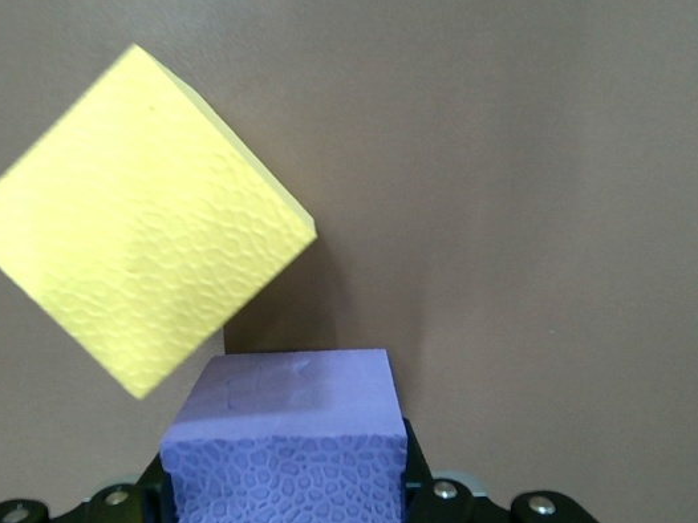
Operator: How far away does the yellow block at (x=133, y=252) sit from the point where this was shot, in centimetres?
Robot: ~11.9 centimetres
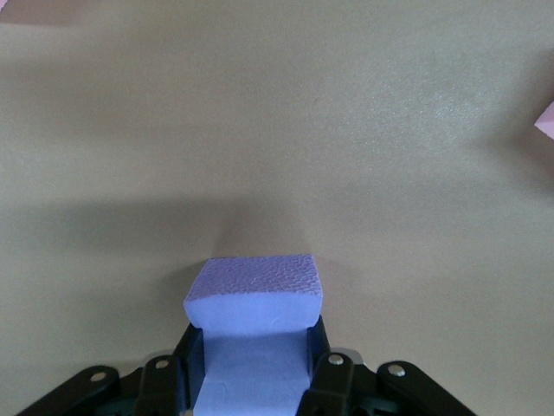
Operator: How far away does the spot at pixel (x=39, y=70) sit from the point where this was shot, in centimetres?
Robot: ~18.8 centimetres
